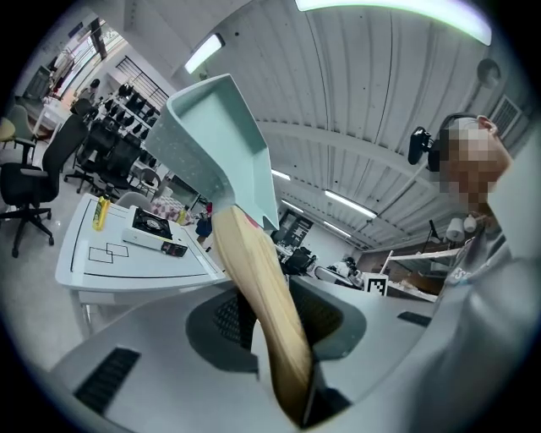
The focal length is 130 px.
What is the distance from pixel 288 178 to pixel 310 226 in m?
2.740

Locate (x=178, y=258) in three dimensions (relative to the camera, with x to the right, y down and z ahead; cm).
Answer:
(-50.4, 23.4, 58.6)

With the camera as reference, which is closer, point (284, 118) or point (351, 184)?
point (284, 118)

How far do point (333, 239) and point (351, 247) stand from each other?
30.04 inches

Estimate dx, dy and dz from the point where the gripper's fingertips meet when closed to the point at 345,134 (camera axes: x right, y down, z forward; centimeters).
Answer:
(107.8, -124.3, 143.4)

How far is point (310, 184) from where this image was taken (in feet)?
12.279

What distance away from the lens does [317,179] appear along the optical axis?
3262 mm

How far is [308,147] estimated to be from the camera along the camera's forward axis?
7.761 ft

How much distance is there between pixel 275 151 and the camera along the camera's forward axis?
10.635ft

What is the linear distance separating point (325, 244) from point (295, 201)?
2185 mm

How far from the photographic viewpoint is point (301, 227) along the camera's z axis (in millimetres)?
5297

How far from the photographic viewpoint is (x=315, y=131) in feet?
5.816

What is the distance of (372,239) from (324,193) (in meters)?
2.832

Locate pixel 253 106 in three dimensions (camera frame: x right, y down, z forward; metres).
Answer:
(-0.364, -2.154, 2.067)

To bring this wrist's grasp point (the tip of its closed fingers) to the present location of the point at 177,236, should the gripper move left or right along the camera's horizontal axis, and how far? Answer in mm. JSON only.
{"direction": "left", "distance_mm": 541}

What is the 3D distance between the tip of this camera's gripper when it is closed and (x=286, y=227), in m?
5.521

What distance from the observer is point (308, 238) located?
5.237 meters

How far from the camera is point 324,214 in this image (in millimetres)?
4869

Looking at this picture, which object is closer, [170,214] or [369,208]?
[170,214]

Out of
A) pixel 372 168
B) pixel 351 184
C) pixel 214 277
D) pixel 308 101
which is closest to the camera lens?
pixel 214 277

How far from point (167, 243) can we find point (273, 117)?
260.8cm

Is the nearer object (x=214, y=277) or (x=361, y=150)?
(x=214, y=277)

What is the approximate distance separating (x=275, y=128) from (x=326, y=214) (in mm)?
3774

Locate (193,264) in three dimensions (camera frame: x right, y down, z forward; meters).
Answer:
(-0.444, 0.280, 0.640)

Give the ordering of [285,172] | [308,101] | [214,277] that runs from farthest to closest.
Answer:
[285,172] → [308,101] → [214,277]

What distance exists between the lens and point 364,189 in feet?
7.641

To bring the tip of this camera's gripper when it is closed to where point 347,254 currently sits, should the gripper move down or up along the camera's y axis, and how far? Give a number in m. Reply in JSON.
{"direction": "down", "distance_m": 1.467}
